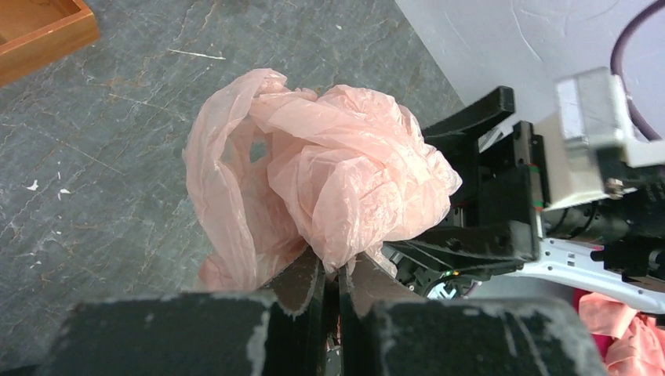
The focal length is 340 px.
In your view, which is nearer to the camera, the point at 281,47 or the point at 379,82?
the point at 281,47

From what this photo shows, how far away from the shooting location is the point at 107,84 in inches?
14.86

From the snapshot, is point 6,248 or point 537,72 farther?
point 537,72

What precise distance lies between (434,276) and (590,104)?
407 mm

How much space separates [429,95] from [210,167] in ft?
1.85

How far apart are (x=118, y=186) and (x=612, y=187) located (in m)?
0.43

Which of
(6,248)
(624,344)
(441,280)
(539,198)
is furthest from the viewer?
(624,344)

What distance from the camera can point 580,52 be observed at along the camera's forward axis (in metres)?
0.51

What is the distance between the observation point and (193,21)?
0.43m

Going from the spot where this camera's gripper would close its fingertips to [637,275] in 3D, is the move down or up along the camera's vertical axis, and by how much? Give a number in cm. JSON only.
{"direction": "down", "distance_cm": 4.6}

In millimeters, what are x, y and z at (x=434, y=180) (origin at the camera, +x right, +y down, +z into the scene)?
(41, -4, 145)

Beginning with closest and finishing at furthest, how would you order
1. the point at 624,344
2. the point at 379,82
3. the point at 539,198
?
the point at 539,198
the point at 379,82
the point at 624,344

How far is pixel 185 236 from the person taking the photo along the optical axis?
390mm

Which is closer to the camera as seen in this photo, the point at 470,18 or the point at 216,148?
the point at 216,148

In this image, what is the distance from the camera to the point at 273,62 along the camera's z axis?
478mm

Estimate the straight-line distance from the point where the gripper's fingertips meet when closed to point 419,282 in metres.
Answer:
0.41

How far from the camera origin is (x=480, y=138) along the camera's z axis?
0.879 feet

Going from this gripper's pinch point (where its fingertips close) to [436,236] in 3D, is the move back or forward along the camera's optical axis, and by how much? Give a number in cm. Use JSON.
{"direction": "forward", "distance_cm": 8.2}

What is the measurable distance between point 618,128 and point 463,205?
113 millimetres

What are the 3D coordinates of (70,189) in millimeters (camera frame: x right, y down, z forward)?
(-276, 1, 346)

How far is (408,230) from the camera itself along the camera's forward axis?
0.444 ft

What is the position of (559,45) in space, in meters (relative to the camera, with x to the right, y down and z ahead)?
(0.348, -0.226, 0.526)

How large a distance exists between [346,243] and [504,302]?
72 millimetres

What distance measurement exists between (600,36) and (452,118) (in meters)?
0.41

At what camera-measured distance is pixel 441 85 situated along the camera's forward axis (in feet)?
2.09

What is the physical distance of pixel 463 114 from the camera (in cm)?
24.6

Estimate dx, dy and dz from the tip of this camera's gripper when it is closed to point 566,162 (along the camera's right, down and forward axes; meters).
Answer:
(0.126, -0.033, 0.033)
